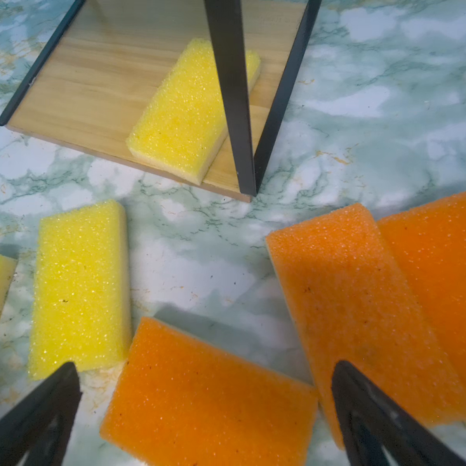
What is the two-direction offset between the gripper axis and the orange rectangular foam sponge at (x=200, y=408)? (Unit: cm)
left by 0.1; down by 7.2
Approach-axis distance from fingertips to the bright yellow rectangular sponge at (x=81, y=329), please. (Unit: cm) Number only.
7.2
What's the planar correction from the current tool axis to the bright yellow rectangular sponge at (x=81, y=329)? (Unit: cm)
left by 8.5; down by 5.5
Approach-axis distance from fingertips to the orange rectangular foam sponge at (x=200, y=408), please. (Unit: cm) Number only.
3.1
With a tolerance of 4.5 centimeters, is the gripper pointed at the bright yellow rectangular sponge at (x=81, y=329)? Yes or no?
No
